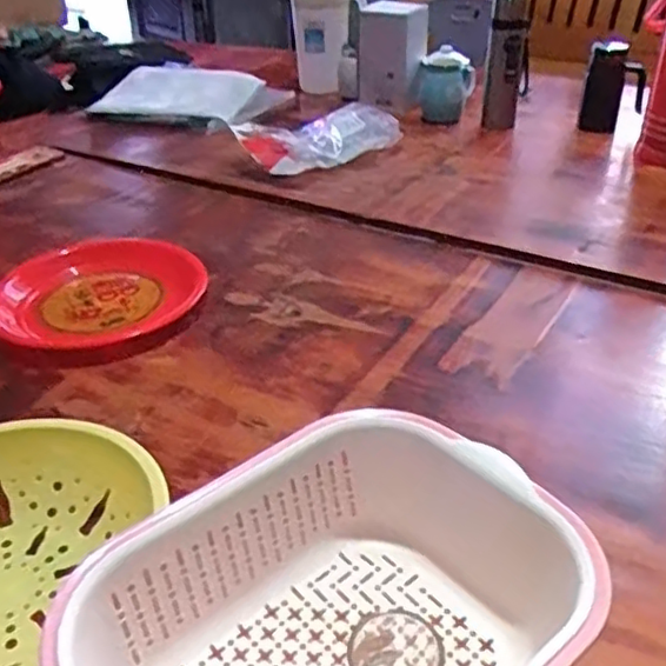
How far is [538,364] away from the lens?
0.799m

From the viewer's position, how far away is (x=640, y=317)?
2.858 ft

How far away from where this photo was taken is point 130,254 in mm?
996

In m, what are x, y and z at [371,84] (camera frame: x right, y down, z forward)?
(0.080, -0.518, 1.506)

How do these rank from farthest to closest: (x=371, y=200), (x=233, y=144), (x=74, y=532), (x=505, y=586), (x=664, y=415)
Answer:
(x=233, y=144) > (x=371, y=200) > (x=664, y=415) > (x=74, y=532) > (x=505, y=586)

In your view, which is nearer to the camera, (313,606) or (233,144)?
(313,606)

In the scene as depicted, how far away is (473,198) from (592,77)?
433 millimetres

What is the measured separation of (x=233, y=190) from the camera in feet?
3.730

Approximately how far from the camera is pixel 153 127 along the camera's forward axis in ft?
4.895

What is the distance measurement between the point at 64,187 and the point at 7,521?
0.789 meters

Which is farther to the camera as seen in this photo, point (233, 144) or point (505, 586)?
point (233, 144)

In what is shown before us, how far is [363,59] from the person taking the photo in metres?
1.486

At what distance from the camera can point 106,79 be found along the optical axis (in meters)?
1.612

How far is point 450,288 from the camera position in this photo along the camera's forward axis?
925 mm

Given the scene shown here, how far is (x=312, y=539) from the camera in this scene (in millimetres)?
560

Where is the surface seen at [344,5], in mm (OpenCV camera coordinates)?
(24, -705, 1552)

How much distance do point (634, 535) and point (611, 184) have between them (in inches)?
35.93

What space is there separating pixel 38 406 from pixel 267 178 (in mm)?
612

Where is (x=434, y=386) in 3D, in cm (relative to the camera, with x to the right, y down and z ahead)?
(10.6, 5.6, 76.3)

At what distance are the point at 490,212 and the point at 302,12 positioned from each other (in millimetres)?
746

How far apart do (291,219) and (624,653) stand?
2.432ft

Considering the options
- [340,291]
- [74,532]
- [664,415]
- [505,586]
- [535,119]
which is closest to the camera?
[505,586]

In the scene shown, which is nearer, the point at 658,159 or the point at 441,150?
the point at 658,159
